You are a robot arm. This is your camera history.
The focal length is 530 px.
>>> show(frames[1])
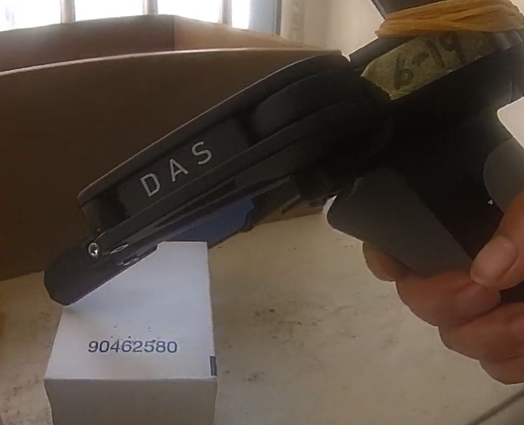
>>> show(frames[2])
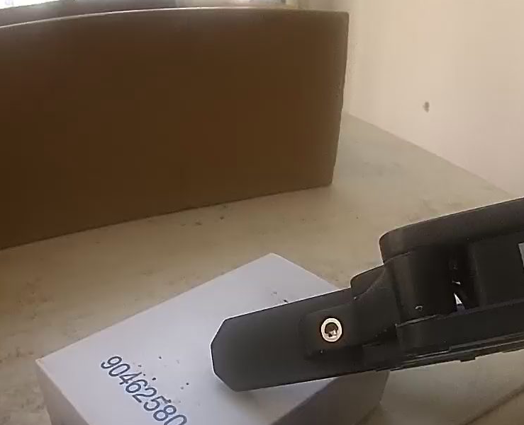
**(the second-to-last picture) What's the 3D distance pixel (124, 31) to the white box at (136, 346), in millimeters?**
Around 426 mm.

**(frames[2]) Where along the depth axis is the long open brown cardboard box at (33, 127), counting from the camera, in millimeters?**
Around 243 mm.

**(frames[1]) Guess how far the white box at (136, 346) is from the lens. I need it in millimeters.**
Around 179 mm.

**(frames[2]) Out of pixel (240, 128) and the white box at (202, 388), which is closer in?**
The white box at (202, 388).

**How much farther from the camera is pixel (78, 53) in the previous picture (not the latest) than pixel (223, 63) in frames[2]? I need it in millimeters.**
216 mm.

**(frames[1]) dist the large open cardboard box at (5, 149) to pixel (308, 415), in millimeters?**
Around 195 mm.

